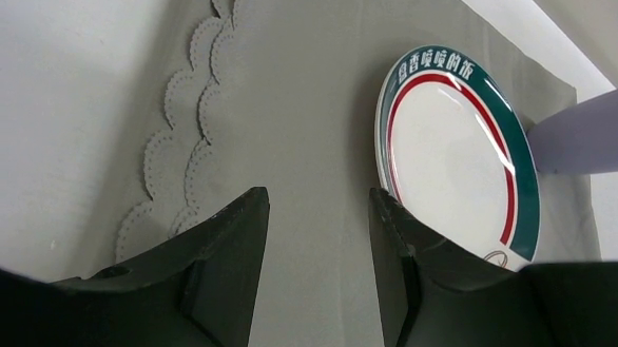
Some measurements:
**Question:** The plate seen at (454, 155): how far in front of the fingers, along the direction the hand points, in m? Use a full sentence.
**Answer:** The fingertips would come level with the plate seen at (454, 155) after a forward move of 0.128 meters.

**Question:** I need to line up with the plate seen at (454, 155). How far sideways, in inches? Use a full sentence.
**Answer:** The side-to-side move that centers the gripper on the plate seen at (454, 155) is 3.9 inches right.

